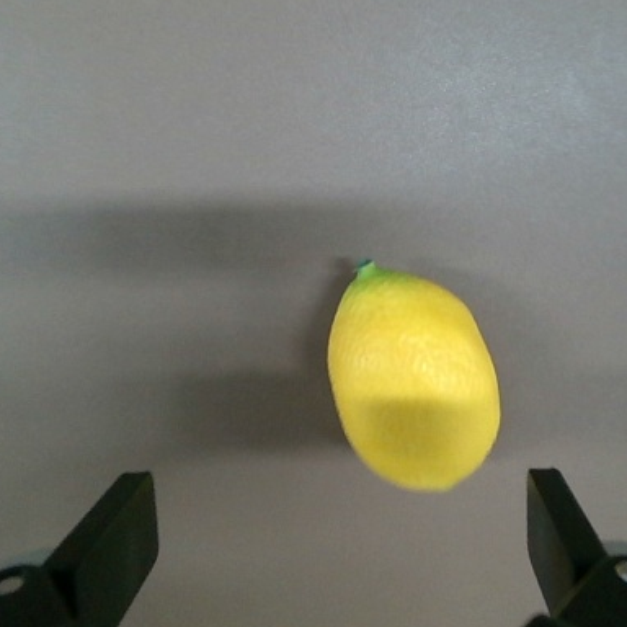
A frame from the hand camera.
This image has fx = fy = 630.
What movement along the gripper's own three axes takes its tips to the lemon?
[A] right by 20 millimeters, up by 15 millimeters and forward by 51 millimeters
[B] left by 20 millimeters, up by 15 millimeters and forward by 51 millimeters
Answer:
[A]
